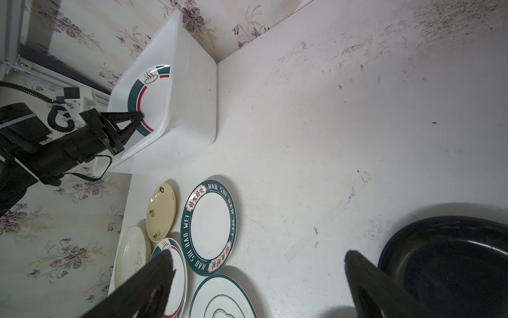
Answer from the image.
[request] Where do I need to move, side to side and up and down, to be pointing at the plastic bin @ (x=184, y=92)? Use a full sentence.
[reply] To face the plastic bin @ (x=184, y=92) head-on, the hand should translate 0.152 metres left and 0.037 metres up.
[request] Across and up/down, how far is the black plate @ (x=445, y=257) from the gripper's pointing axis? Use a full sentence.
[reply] The alignment correction needed for the black plate @ (x=445, y=257) in the gripper frame is 0.199 metres right and 0.084 metres down.
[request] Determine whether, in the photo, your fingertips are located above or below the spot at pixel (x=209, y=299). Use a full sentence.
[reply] In the photo, the fingertips are above the spot at pixel (x=209, y=299).
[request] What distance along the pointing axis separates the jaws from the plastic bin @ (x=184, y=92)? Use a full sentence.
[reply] To be level with the plastic bin @ (x=184, y=92), the gripper must still advance 0.325 metres.
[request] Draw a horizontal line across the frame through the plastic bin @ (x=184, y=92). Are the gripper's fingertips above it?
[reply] No.
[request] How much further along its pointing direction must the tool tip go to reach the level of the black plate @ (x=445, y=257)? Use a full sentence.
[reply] Depth-wise, along the approach, the black plate @ (x=445, y=257) lies in front of the fingers by 0.063 metres.
